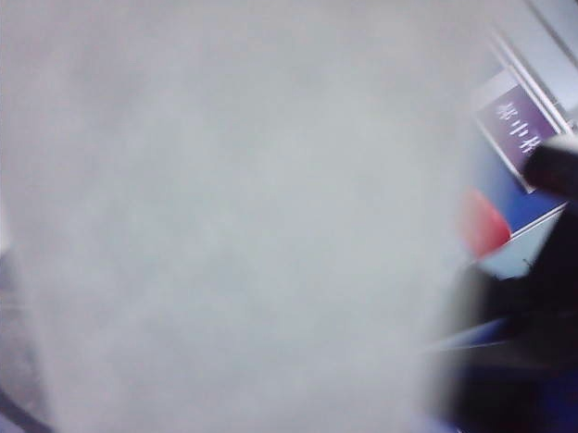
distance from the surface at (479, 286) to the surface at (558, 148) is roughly 6.6 cm
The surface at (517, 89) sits 63.0 cm from the camera.
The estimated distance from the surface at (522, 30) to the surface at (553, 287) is 65.7 cm.
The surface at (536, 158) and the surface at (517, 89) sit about 54.0 cm from each other.
